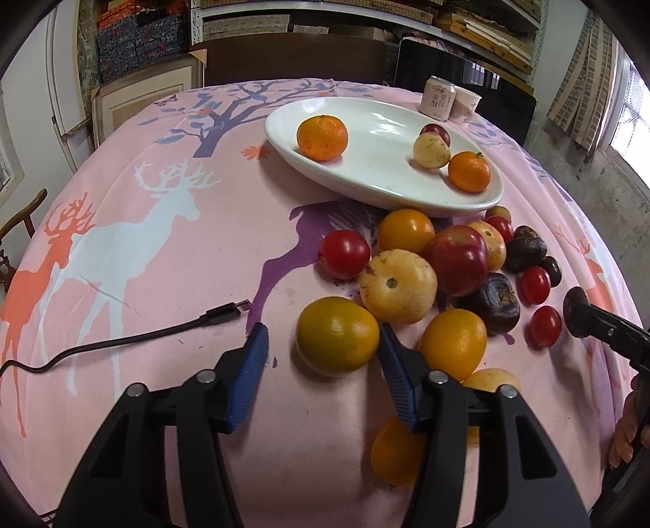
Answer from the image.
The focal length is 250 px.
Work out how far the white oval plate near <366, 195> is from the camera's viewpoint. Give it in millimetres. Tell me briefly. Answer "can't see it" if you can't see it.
157 mm, roughly.
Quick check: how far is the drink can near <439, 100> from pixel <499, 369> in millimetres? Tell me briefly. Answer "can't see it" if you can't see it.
Just about 499 mm.
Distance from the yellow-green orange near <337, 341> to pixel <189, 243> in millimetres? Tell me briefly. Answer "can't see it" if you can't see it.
Somewhere around 125 mm.
